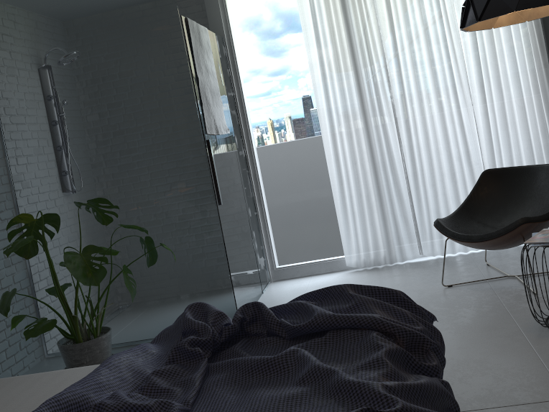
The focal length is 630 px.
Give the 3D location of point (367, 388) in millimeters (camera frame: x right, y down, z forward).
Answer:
(224, 436, 1563)

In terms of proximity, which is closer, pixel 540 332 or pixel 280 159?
pixel 540 332

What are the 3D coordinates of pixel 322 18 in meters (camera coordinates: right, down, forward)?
(0.39, -1.52, 5.02)

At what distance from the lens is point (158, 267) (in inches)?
170

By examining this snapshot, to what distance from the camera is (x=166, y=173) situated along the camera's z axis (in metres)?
4.23

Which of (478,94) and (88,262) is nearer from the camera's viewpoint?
(88,262)

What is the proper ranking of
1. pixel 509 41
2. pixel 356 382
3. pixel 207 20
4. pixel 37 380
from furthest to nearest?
pixel 207 20 > pixel 509 41 > pixel 37 380 > pixel 356 382

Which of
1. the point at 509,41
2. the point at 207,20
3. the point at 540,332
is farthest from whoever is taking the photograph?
the point at 207,20

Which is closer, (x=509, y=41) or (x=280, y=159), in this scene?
(x=509, y=41)

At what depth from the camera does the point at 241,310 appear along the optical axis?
229cm

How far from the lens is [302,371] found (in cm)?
181

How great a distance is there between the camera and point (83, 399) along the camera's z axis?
5.86 ft

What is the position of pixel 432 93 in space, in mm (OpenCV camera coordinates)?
(1268, -899, 5011)

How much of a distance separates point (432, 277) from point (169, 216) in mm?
1921

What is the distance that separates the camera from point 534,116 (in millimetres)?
4858

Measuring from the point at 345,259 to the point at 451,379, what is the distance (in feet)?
7.90

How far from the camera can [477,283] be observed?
4238mm

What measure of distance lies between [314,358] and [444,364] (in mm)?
446

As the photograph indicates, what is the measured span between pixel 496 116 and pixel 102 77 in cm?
300

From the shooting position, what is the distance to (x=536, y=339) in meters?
3.14

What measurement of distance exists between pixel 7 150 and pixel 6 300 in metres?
1.35

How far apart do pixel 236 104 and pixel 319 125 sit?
28.1 inches

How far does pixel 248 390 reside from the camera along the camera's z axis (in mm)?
1850
